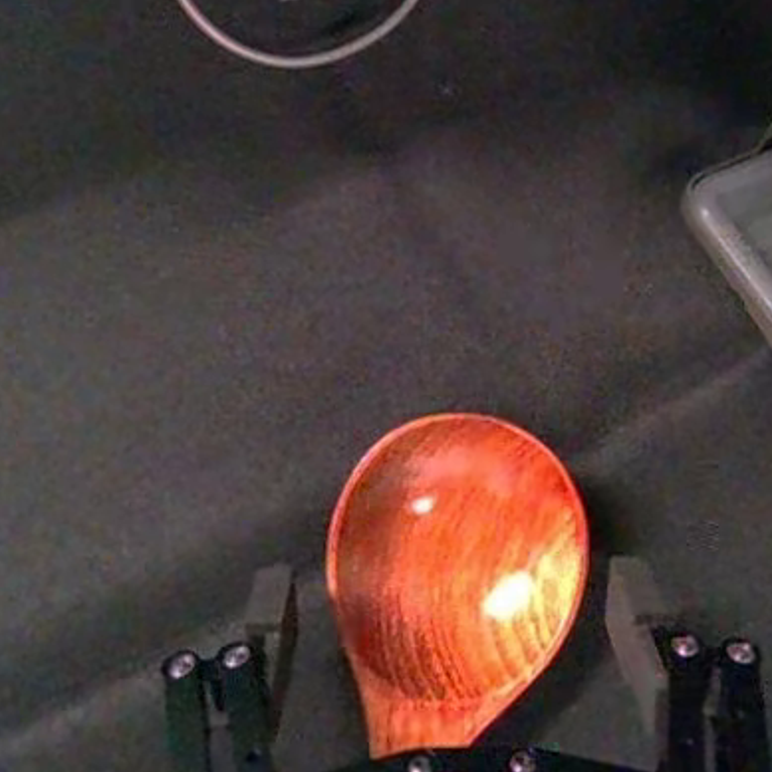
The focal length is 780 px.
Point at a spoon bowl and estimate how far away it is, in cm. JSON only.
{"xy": [461, 556], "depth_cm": 19.2}
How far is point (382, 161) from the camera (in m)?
0.262
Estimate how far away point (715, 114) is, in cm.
26.6
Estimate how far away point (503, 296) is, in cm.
23.9
